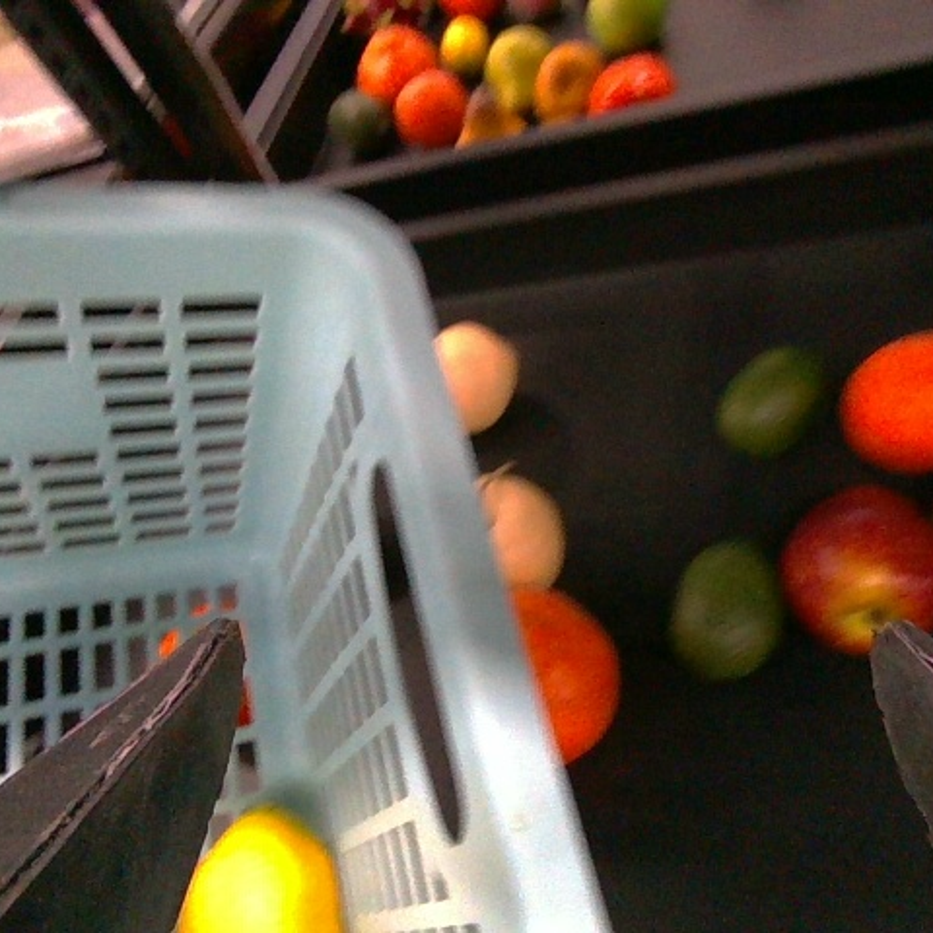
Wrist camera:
Can you confirm the jaws are lined up with the pale blue basket at 451,564 to within 2 cm? Return JSON.
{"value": false}
Report the depth value at the pale blue basket at 451,564. Measure in centimeters. Return JSON.
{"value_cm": 18.5}
Determine how far the end effector tips are from the lemon at 265,885. Measure in centimeters. Return JSON.
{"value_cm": 24.7}
Advance the TCP 14 cm along its approach direction: would it remain short of the orange at 916,399? Return JSON.
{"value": true}
To center the gripper on the orange at 916,399, go left or right? Return JSON.
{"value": "right"}
